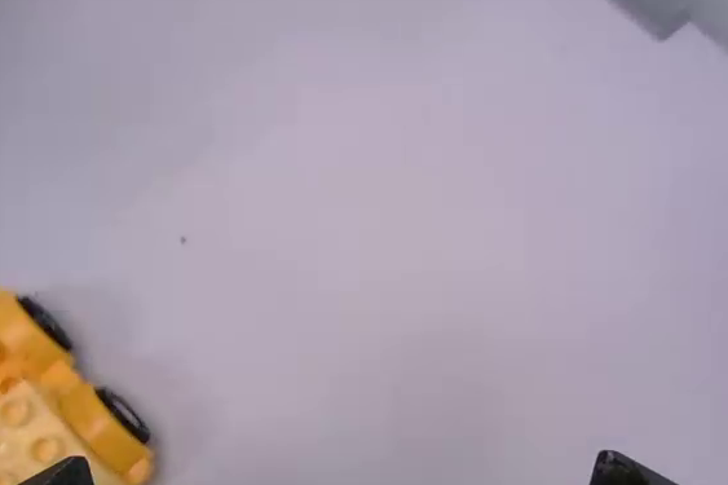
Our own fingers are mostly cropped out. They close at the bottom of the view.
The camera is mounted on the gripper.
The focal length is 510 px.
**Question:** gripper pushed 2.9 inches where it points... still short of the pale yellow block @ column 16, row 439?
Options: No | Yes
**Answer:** No

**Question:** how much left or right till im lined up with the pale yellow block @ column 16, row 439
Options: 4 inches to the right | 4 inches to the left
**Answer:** 4 inches to the left

